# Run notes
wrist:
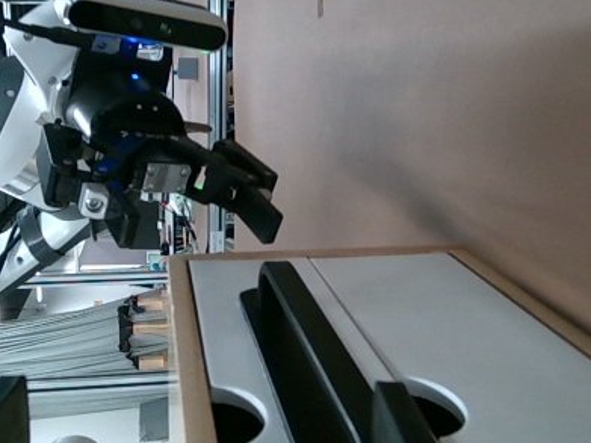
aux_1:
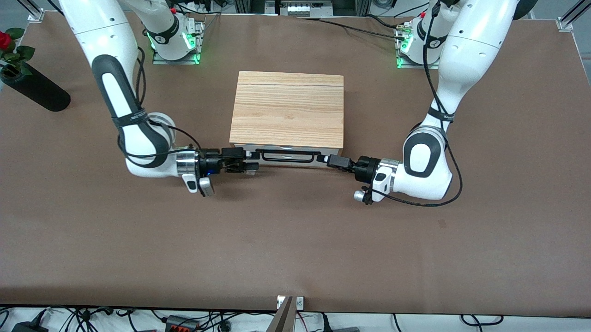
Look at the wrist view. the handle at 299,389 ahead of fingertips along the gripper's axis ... 55 mm
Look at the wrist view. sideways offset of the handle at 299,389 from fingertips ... 32 mm right
